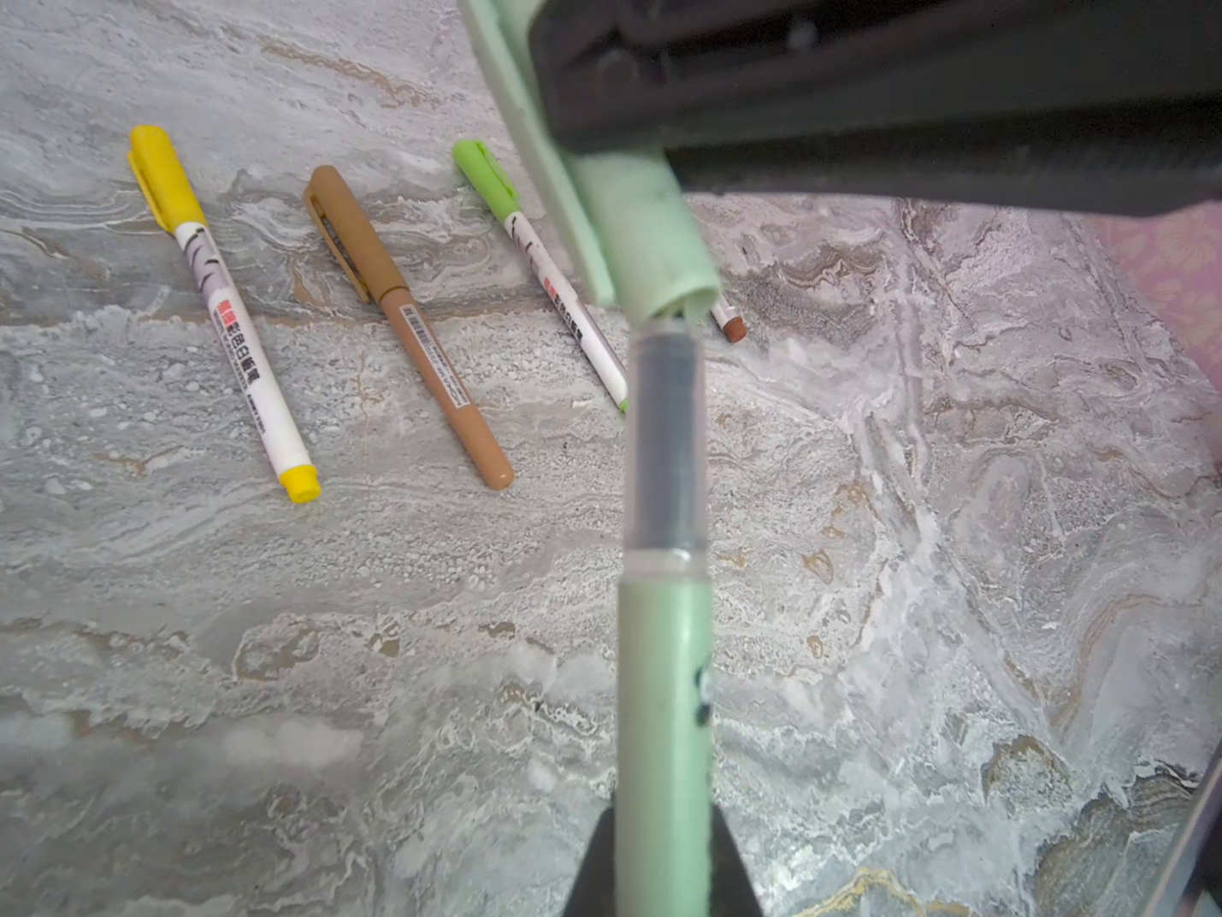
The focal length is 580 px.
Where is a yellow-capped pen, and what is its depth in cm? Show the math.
Position in the image: (154, 162)
Endpoints: (137, 126), (312, 499)
Apparent span = √((312 − 137)² + (499 − 126)²) = 412 px
Actual span ≈ 14.4 cm
Depth = focal length × actual span ÷ apparent span = 580 × 14.4 ÷ 412 = 20.3 cm
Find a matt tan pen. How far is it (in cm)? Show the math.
Position in the image: (337, 211)
Endpoints: (312, 173), (503, 487)
Apparent span = √((503 − 312)² + (487 − 173)²) = 368 px
Actual span ≈ 13.7 cm
Depth = focal length × actual span ÷ apparent span = 580 × 13.7 ÷ 368 = 21.6 cm
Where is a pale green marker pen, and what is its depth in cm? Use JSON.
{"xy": [474, 158], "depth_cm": 25.4}
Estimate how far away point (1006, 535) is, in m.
0.308
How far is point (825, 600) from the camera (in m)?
0.248
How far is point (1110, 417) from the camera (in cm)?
39.2
